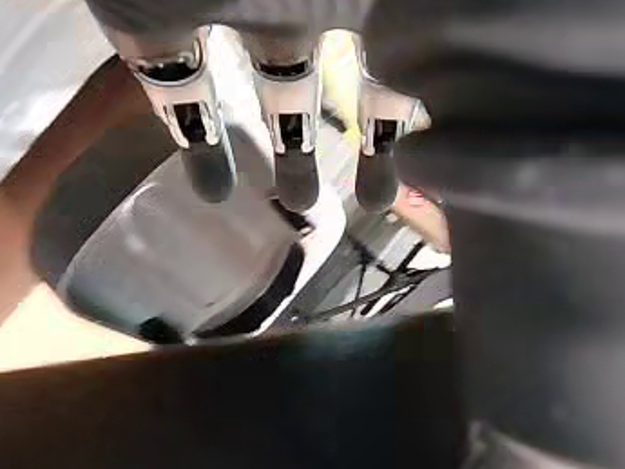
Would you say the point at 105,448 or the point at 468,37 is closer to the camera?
the point at 468,37

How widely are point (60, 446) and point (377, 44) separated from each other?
7.8cm

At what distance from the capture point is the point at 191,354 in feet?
0.350

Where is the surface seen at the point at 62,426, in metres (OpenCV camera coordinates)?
(-0.041, 0.032, 0.091)

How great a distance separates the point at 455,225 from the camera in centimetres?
6.0

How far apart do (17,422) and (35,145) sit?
0.795ft

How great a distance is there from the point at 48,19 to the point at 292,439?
0.245m

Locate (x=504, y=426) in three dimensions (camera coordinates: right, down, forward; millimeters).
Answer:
(22, 22, 60)

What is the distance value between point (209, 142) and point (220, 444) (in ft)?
0.293

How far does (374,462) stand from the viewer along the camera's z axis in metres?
0.086

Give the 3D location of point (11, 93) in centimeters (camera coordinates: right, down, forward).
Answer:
(-13.2, -6.1, 25.9)

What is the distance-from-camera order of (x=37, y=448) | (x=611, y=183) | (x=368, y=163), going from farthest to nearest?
(x=368, y=163) → (x=37, y=448) → (x=611, y=183)

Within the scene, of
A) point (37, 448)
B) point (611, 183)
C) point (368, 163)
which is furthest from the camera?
point (368, 163)

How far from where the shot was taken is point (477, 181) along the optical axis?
0.173 ft

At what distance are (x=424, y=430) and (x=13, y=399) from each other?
7.0cm

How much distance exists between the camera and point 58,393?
0.313 ft

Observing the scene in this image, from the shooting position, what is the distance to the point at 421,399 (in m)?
0.093

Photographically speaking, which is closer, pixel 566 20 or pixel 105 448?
pixel 566 20

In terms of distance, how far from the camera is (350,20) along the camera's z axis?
0.085 meters

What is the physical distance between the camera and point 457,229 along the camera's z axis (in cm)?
6.0

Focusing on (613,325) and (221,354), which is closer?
(613,325)

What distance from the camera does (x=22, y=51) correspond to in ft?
0.858

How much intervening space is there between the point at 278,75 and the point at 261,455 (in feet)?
0.311
